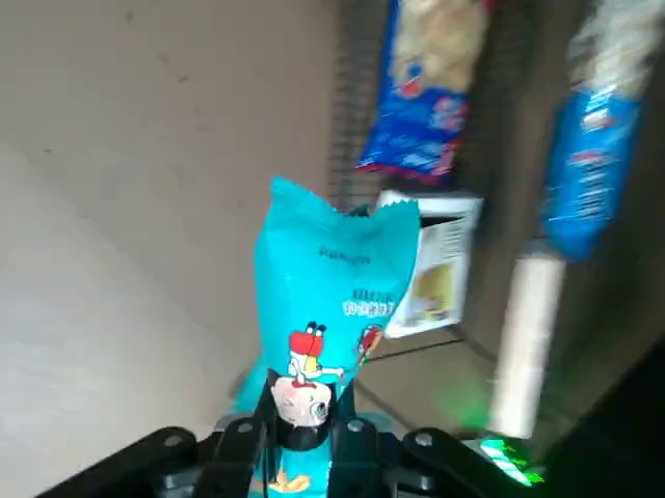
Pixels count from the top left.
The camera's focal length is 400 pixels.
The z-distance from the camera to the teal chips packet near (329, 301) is 10.9 cm.
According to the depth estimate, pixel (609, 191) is 27.2 cm from the camera.
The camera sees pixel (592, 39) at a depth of 25.4 cm.
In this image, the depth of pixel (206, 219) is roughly 37.5 cm.
